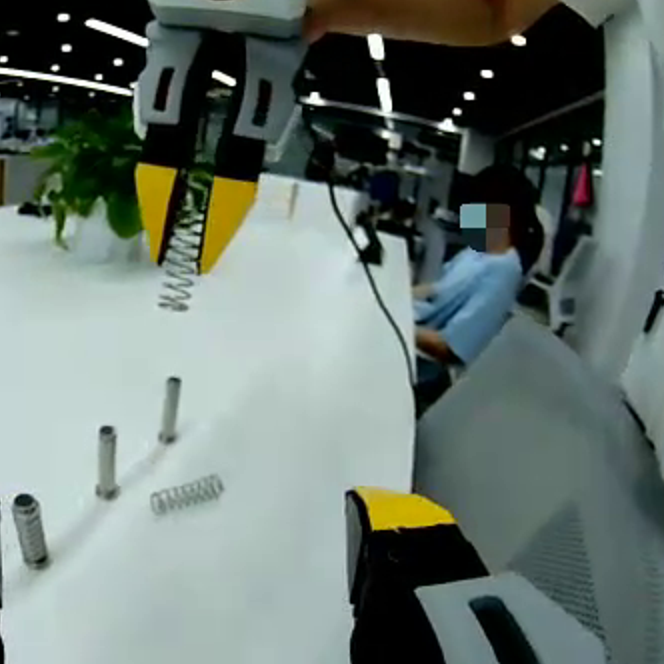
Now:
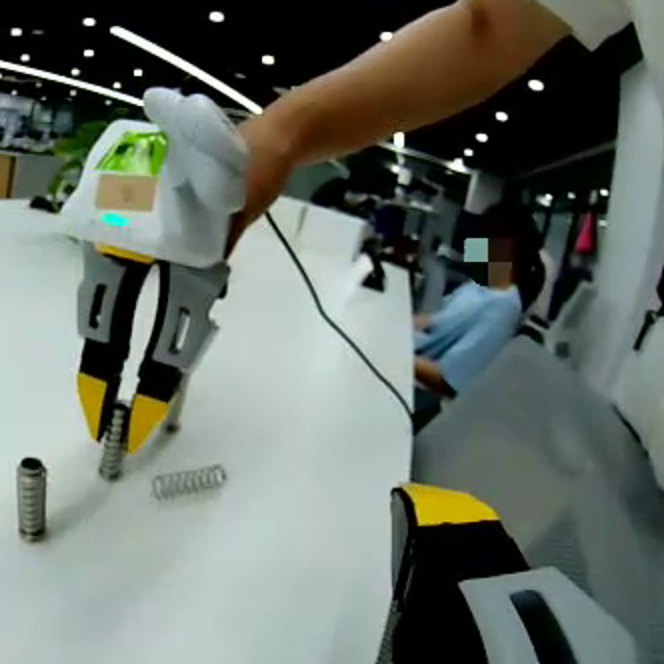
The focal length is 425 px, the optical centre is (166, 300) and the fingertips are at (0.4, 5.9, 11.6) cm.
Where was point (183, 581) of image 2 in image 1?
[183, 596]
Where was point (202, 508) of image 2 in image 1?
[201, 521]
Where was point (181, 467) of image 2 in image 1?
[177, 480]
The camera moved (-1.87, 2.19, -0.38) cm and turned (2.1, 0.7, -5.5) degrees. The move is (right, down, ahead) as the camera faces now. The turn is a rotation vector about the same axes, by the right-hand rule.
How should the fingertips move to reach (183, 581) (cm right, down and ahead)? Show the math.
In image 1: (183, 596)
Lens distortion: too large to triangulate
Depth: about 20.4 cm
Right of the camera: about 0.9 cm
Down from the camera: about 16.0 cm
Offset = (right, down, depth) - fingertips = (0.9, 16.0, 20.4) - (0.4, 5.9, 11.6) = (0.5, 10.1, 8.8) cm
Between the fingers? no
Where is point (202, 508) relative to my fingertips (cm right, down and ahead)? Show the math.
In image 1: (201, 521)
Lens distortion: too large to triangulate
Depth: about 26.4 cm
Right of the camera: about 2.4 cm
Down from the camera: about 14.2 cm
Offset = (right, down, depth) - fingertips = (2.4, 14.2, 26.4) - (0.4, 5.9, 11.6) = (2.0, 8.3, 14.8) cm
Between the fingers? no
